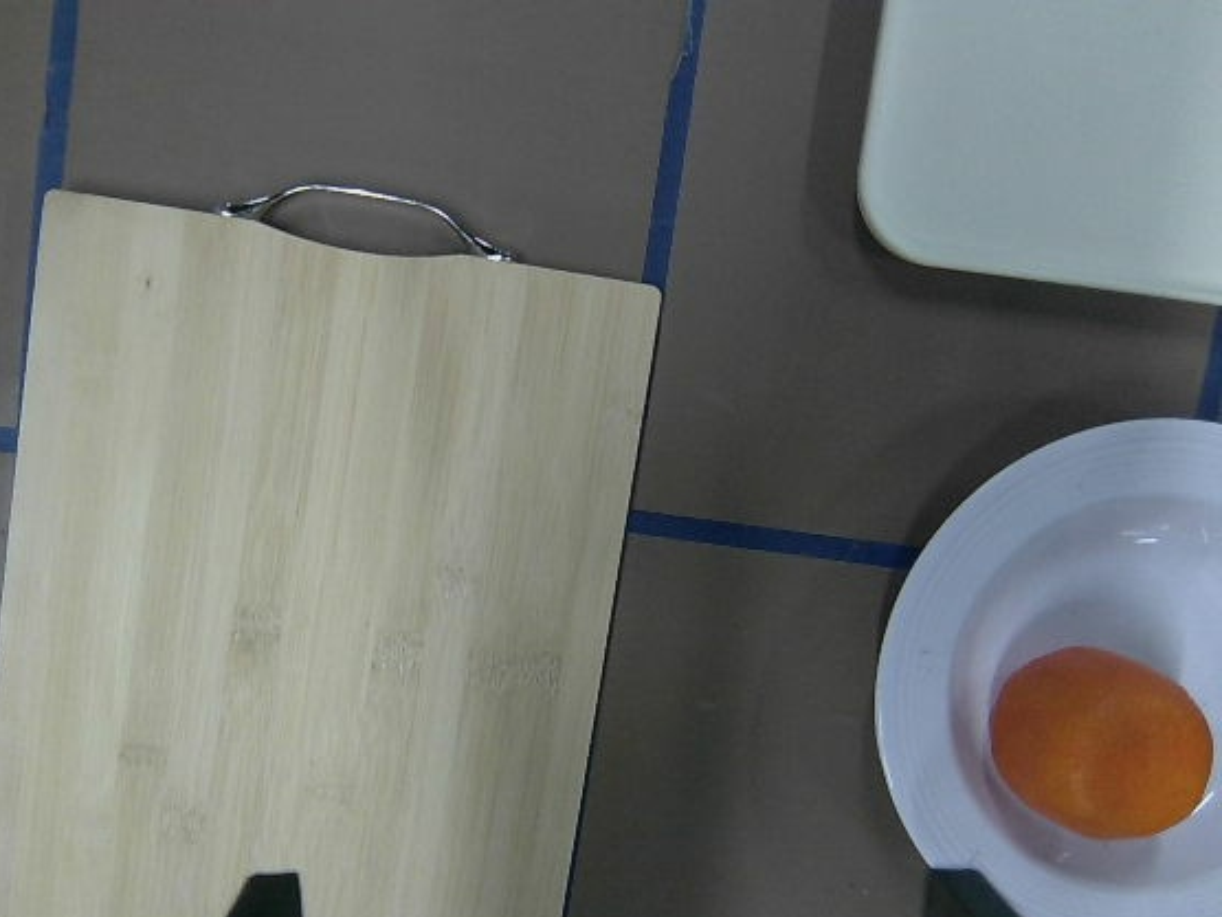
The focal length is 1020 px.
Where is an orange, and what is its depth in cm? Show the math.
Location: (1102, 742)
Edges: (1062, 823), (1140, 665)
Size in pixels = √((1140 - 1062)² + (823 - 665)²) = 176 px
True size ≈ 6.9 cm
Distance from the camera = focal length · true size / size in pixels = 1020 · 6.9 / 176 = 40.0 cm
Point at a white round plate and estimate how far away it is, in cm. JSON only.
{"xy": [1086, 544], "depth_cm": 41.5}
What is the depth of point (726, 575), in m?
0.42
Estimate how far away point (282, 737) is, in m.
0.42
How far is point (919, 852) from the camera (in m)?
0.42
